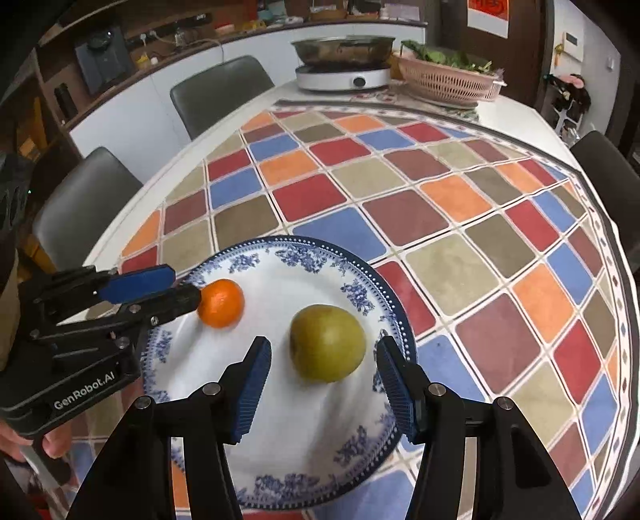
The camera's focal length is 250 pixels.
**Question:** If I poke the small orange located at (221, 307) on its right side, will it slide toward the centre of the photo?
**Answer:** no

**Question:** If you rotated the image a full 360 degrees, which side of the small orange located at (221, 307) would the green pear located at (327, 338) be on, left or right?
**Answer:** right

